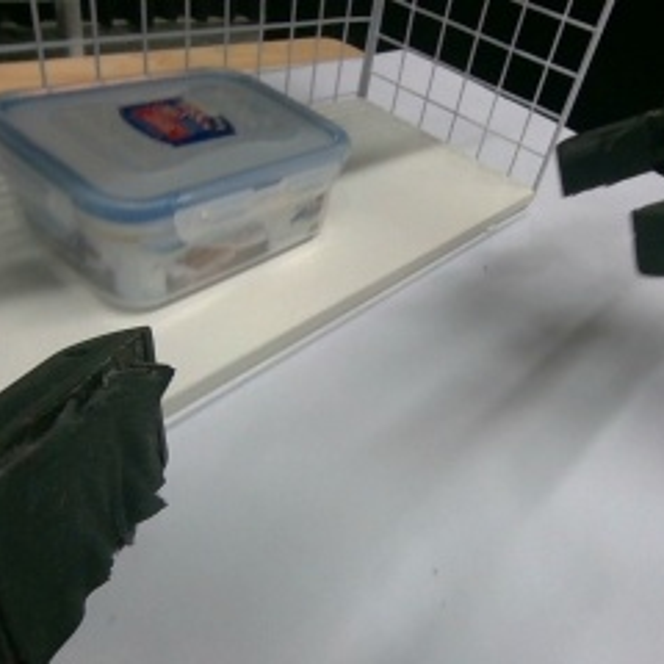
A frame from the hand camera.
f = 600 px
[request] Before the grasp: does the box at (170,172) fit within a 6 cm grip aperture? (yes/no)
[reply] No.
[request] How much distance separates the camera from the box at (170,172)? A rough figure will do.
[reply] 21 cm.
